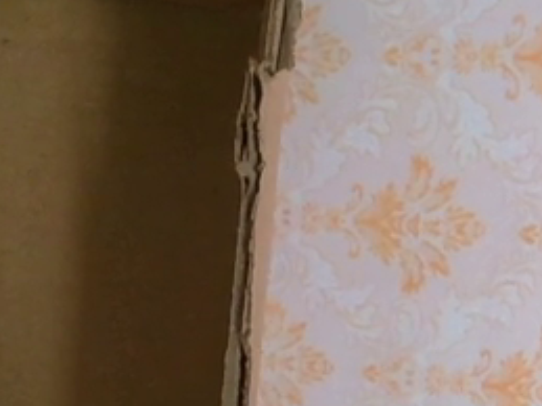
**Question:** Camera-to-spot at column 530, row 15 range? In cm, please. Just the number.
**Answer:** 35.1

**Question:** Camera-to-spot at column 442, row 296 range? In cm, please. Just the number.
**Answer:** 36.9

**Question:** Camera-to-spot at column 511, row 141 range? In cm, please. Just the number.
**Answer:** 35.7

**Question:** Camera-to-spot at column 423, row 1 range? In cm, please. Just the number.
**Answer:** 36.0

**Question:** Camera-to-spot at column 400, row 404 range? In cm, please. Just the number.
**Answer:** 37.7

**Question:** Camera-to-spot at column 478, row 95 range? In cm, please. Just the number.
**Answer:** 35.8

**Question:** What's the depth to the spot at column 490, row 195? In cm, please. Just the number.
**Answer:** 36.0

